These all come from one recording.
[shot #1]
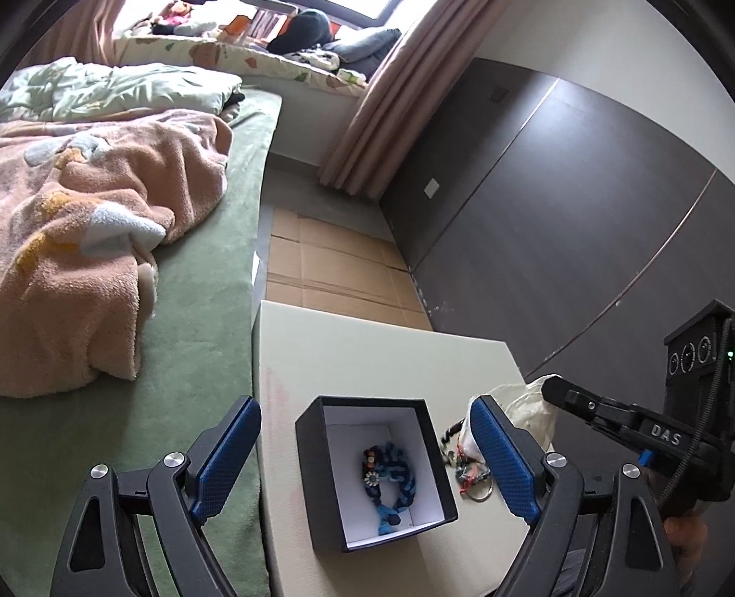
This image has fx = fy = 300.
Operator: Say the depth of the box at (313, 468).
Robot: 7 in
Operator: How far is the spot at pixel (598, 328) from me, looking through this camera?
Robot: 24 in
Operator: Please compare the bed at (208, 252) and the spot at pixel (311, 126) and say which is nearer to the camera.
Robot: The bed at (208, 252)
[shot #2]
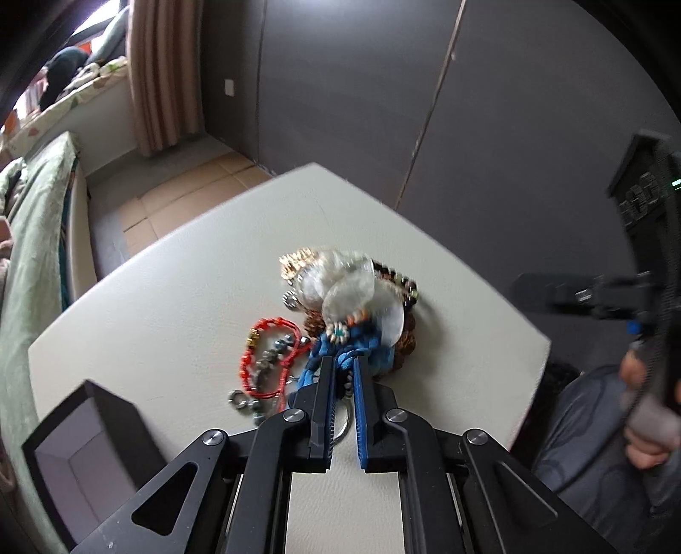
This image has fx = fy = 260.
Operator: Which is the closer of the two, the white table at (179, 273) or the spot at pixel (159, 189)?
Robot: The white table at (179, 273)
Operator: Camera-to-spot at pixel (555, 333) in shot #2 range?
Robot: 21 in
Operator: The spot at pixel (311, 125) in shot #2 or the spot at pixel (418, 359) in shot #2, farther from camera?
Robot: The spot at pixel (311, 125) in shot #2
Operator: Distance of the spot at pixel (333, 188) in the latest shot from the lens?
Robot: 12 in
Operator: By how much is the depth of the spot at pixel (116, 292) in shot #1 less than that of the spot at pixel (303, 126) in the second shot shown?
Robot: 23 in
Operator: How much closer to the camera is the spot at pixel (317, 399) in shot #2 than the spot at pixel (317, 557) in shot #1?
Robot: 3 in
